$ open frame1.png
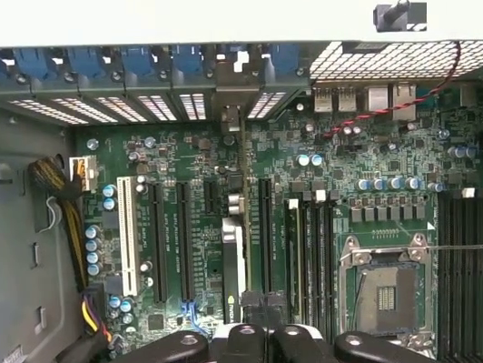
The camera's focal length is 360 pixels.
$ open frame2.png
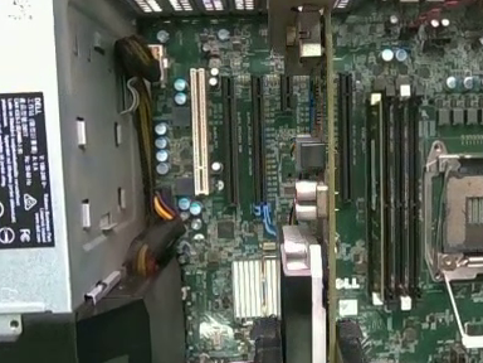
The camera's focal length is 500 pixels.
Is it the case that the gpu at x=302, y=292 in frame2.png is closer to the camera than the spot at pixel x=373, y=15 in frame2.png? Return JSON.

{"answer": true}

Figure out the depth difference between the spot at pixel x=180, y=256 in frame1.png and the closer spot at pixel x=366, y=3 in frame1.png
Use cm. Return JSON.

{"answer_cm": 14.5}

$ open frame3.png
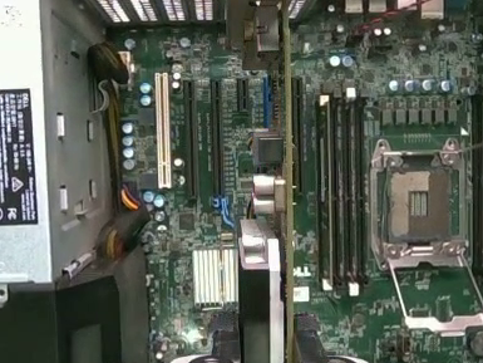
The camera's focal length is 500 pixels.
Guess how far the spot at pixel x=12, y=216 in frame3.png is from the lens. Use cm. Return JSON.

{"answer_cm": 23.5}

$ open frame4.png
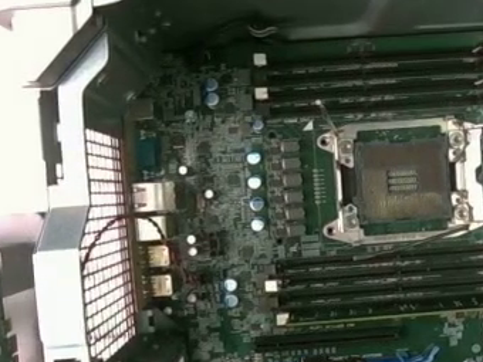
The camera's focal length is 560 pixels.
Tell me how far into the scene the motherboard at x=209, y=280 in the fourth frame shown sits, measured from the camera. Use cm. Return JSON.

{"answer_cm": 35.3}

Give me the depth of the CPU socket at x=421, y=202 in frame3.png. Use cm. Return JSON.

{"answer_cm": 39.2}

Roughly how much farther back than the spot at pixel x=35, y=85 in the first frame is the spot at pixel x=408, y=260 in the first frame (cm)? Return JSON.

{"answer_cm": 12.8}

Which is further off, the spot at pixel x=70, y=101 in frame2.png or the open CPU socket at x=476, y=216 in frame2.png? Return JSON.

{"answer": "open CPU socket at x=476, y=216 in frame2.png"}

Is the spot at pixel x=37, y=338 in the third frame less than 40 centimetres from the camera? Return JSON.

{"answer": true}

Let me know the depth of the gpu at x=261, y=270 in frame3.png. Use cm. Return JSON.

{"answer_cm": 13.3}

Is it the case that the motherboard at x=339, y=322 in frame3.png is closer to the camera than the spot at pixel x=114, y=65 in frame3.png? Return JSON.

{"answer": false}

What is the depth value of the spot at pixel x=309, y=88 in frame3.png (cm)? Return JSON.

{"answer_cm": 38.4}

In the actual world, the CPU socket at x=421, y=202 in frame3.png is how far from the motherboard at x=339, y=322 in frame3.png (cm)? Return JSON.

{"answer_cm": 11.5}

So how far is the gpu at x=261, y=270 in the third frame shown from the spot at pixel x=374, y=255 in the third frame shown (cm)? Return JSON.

{"answer_cm": 28.1}

